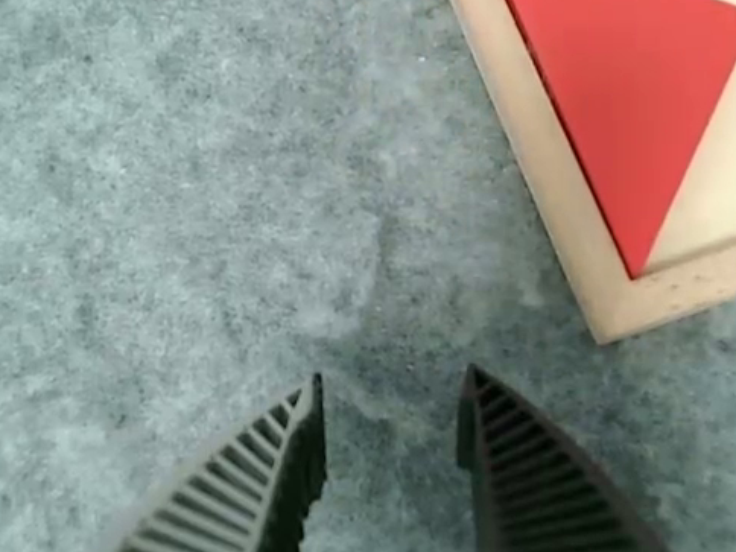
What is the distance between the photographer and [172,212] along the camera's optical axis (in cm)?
15.0

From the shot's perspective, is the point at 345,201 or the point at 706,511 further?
the point at 345,201

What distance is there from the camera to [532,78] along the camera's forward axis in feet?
0.455

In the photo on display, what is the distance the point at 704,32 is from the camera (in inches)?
5.25

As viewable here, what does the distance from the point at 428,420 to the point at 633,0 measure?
9.2cm

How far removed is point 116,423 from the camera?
141 millimetres

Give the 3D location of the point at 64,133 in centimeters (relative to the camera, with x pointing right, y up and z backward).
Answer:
(-6.8, 3.2, -15.9)

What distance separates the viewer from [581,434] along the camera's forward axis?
12.6 cm

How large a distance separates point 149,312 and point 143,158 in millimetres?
35

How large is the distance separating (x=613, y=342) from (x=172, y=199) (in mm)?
96

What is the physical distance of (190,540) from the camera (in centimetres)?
8.6

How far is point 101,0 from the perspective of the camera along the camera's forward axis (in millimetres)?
166

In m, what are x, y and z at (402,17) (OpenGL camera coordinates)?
(0.008, 0.056, -0.151)

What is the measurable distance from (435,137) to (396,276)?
0.031 meters

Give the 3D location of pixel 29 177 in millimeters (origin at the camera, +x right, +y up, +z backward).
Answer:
(-76, 22, -158)

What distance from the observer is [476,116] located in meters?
0.143

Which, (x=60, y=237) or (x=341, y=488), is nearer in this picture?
(x=341, y=488)

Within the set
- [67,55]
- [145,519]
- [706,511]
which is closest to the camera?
[145,519]

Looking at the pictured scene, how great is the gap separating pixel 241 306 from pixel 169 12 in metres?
0.072

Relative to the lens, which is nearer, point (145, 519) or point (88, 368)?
point (145, 519)

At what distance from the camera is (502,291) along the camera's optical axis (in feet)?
0.439

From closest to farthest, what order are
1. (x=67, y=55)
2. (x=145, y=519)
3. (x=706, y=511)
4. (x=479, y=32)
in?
1. (x=145, y=519)
2. (x=706, y=511)
3. (x=479, y=32)
4. (x=67, y=55)

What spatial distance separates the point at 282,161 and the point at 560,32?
62 mm
